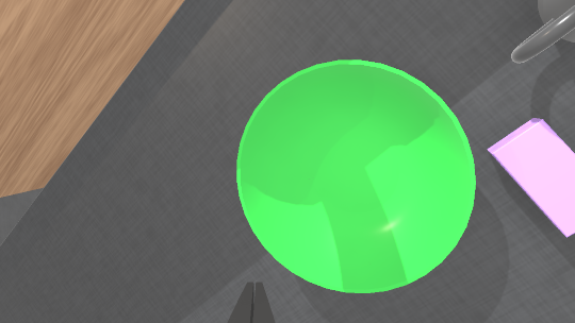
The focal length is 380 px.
Q: Which direction, left or right, aligns the end effector with the box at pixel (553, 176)?
A: Right.
Q: Which direction, left or right, aligns the end effector with the bowl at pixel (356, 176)?
A: Right.
Q: Which direction, left or right, aligns the end effector with the spot at pixel (480, 36)?
A: Right.
Q: Which direction, left or right, aligns the end effector with the spot at pixel (471, 167)?
A: Right.
Q: Which direction, left or right, aligns the end effector with the spot at pixel (120, 236)?
A: Left.
Q: How far in front of the tool tip does the spot at pixel (120, 236) sit along the gripper's pointing direction, ignoring sideways offset? Report lengths in cm.
A: 26.7 cm.
Q: Along the tool's pointing axis, how far past the tip is the box? Report lengths in cm.
A: 11.7 cm.
Q: How far should the end effector advance along its axis to be level with the bowl? Report lengths in cm.
A: 18.3 cm.
